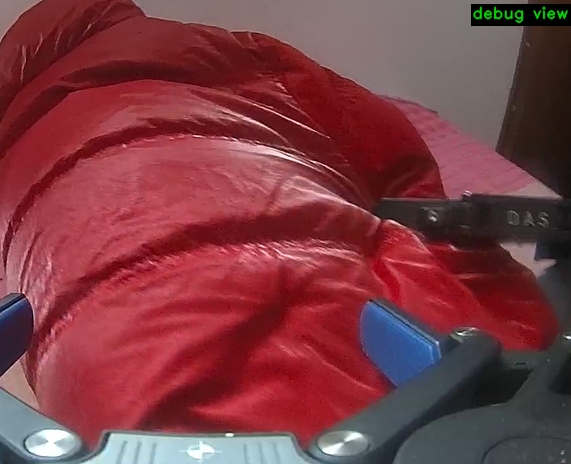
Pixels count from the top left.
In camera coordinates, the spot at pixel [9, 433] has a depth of 61 millimetres.
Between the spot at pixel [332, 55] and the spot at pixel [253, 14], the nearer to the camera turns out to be the spot at pixel [253, 14].
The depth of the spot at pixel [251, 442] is 66 millimetres.
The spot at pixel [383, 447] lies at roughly 68 millimetres from the camera.
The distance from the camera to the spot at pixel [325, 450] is 66 millimetres.
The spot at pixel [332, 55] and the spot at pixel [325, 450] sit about 637 millimetres from each other.
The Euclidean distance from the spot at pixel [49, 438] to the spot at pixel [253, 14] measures 572 millimetres.
